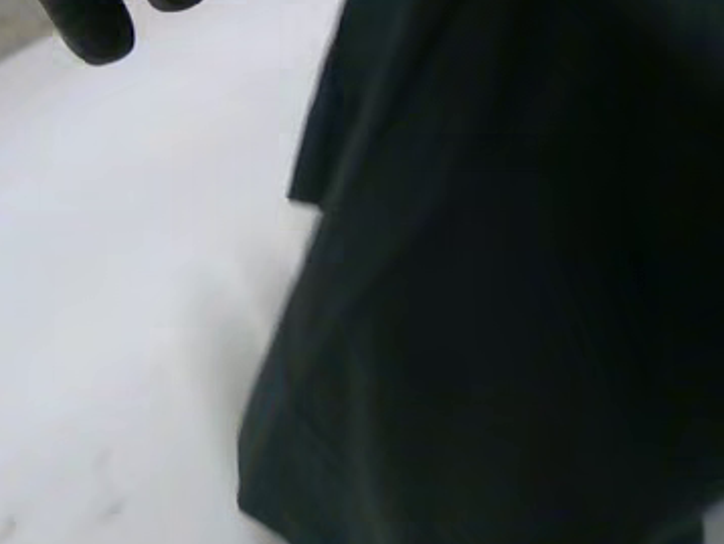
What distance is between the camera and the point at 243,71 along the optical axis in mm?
453

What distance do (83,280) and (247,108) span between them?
12.5 cm

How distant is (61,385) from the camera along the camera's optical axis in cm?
29.7

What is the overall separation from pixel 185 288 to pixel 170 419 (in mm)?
68

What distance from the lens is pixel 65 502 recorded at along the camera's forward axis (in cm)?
25.0

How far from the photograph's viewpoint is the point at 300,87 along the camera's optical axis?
1.328ft

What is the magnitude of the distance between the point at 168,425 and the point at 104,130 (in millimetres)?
270

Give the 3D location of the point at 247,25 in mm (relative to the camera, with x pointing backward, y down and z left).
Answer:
(-511, -160, 73)

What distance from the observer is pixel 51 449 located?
0.272 metres

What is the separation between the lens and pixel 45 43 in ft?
2.296

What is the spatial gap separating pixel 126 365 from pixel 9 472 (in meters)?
0.050

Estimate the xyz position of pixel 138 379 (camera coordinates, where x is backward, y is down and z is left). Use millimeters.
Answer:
(-281, 37, 77)

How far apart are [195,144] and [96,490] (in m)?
0.206

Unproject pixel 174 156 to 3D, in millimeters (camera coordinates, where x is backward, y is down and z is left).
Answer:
(-405, -59, 94)

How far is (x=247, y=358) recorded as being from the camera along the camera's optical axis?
0.867 feet

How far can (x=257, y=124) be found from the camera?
39.5 centimetres

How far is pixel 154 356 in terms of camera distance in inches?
11.25
